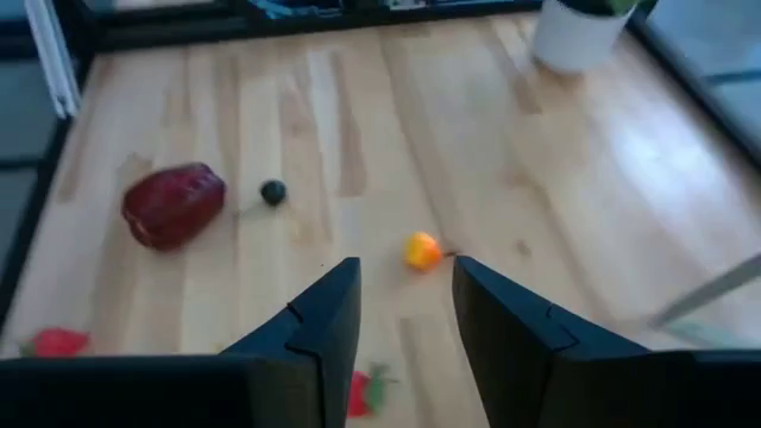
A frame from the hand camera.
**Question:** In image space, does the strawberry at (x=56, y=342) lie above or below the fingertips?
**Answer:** Below

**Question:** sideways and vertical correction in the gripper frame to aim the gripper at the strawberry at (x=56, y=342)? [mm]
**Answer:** Left: 251 millimeters, down: 137 millimeters

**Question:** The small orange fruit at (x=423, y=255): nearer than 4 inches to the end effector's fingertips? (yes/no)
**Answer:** No

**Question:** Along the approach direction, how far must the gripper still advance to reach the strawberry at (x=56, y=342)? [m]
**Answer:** 0.137 meters

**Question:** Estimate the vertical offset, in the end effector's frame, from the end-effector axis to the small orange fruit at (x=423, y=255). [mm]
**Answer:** Down: 94 millimeters

